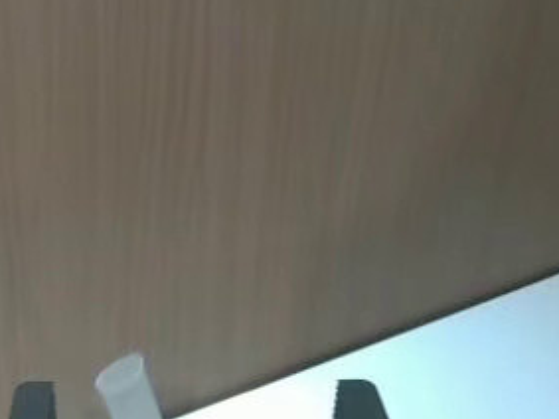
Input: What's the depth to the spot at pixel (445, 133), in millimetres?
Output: Maybe 539 millimetres.
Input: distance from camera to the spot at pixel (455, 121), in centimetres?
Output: I'd say 54 centimetres.
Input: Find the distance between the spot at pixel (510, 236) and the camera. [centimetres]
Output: About 65 centimetres.
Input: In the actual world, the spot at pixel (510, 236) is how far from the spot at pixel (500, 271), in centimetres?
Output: Approximately 3 centimetres.
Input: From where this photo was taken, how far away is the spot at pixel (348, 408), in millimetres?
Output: Roughly 176 millimetres from the viewpoint.
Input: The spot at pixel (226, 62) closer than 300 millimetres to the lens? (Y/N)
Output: N
